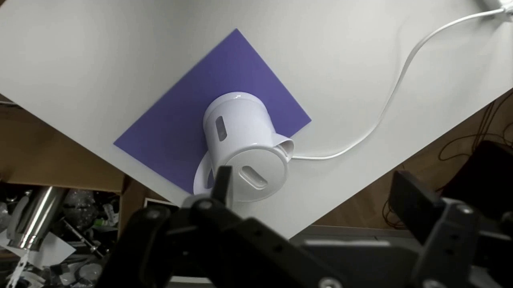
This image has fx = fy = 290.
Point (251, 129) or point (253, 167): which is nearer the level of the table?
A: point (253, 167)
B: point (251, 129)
B: point (251, 129)
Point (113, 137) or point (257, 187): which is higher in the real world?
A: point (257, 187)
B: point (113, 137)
A: point (257, 187)
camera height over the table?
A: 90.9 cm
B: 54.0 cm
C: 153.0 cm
B: 54.0 cm
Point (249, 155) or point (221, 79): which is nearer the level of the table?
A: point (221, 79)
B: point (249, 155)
A: point (221, 79)
